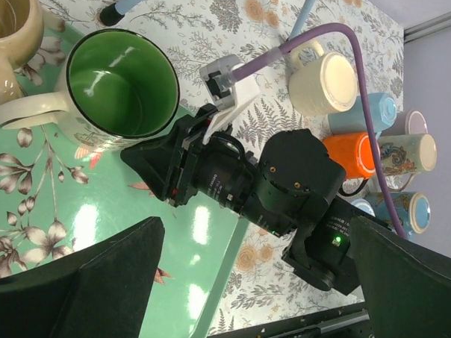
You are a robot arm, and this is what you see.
Determine the left-right offset of the green tray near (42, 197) from the fingertips. A rough figure will do.
Probably 0.23 m to the left.
Camera-to-green tray range? A rough figure will do.
It's about 0.34 m away.
